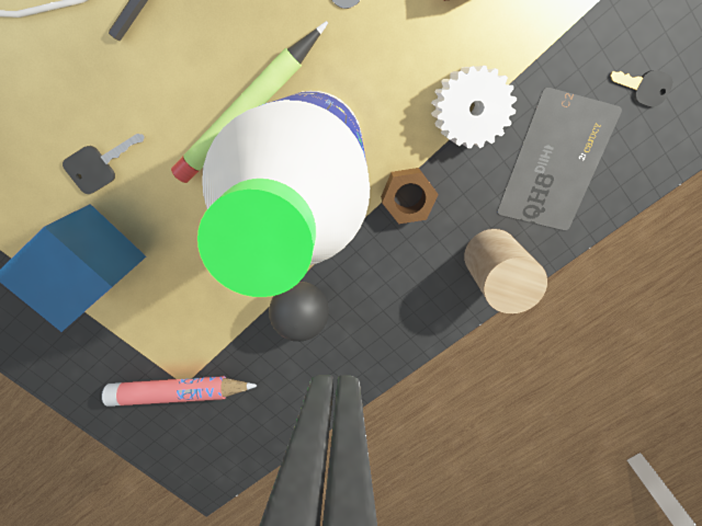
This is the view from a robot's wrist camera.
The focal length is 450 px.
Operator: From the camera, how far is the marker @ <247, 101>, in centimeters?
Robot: 27.7 cm
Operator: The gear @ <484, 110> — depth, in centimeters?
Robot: 26.9 cm
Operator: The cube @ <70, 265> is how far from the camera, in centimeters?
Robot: 27.8 cm
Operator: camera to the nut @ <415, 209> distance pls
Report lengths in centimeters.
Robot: 30.6 cm
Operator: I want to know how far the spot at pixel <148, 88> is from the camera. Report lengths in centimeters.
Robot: 28.7 cm
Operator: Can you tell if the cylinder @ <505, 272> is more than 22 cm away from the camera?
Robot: Yep
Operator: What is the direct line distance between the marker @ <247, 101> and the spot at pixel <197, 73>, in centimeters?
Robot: 3.8 cm
